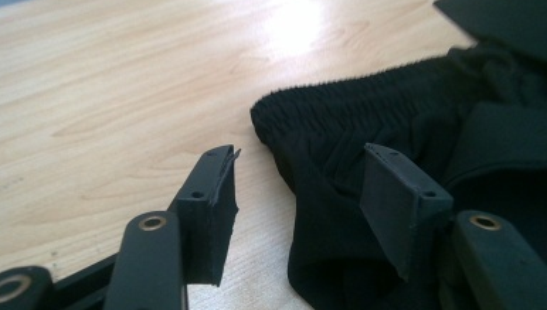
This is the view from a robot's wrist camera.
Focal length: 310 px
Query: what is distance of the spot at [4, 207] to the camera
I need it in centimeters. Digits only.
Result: 16.8
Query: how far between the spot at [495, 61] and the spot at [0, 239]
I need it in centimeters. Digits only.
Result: 31.6
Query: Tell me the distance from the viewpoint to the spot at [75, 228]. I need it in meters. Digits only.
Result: 0.163
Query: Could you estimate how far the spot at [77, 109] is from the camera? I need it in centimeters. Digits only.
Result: 20.8
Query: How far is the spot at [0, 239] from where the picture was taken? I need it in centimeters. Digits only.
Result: 15.9
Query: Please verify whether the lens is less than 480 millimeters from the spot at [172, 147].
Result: Yes.
